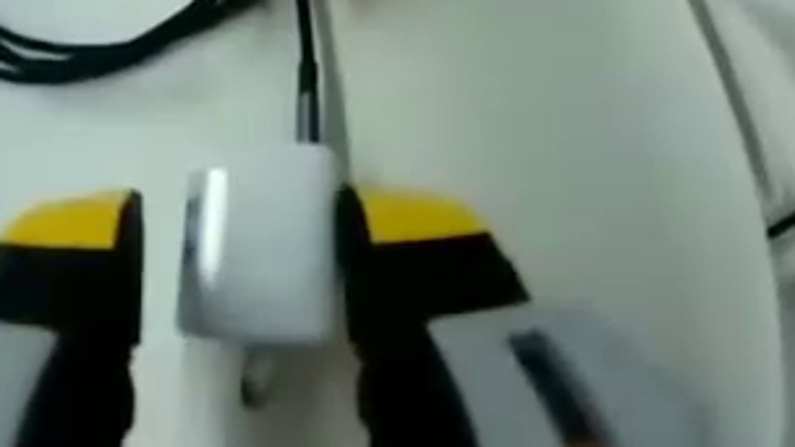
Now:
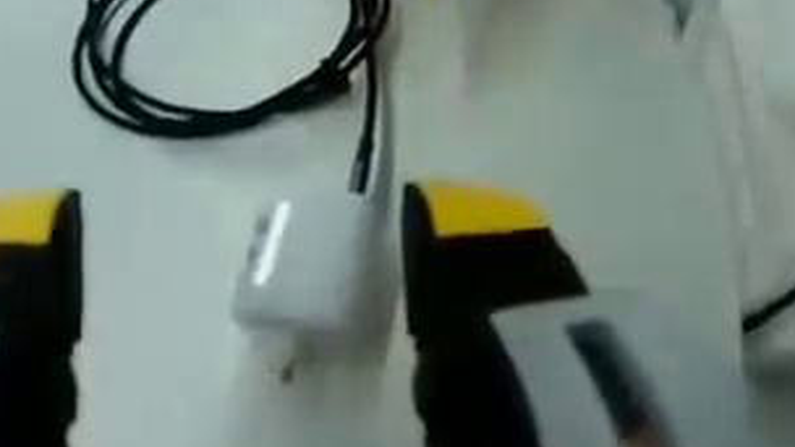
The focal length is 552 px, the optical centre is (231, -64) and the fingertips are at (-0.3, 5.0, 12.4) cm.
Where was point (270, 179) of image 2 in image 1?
[177, 118]
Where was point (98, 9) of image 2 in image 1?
out of view
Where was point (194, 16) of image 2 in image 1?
out of view
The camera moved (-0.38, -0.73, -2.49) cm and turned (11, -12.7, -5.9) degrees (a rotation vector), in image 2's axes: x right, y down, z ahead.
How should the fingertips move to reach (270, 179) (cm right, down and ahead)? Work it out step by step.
Match in image 1: (177, 118)
Lens distortion: too large to triangulate
Estimated depth ≈ 18.5 cm
Right of the camera ≈ 1.4 cm
Down from the camera ≈ 8.8 cm
From the fingertips = (right, down, depth) − fingertips = (1.4, 8.8, 18.5) − (-0.3, 5.0, 12.4) = (1.7, 3.8, 6.1) cm
Between the fingers? no
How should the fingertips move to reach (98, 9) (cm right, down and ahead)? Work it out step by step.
Match in image 1: out of view, so can't triangulate
Estimated depth ≈ 28.2 cm
Right of the camera ≈ -7.0 cm
Down from the camera ≈ 3.8 cm
From the fingertips = (right, down, depth) − fingertips = (-7.0, 3.8, 28.2) − (-0.3, 5.0, 12.4) = (-6.7, -1.2, 15.8) cm
Between the fingers? no
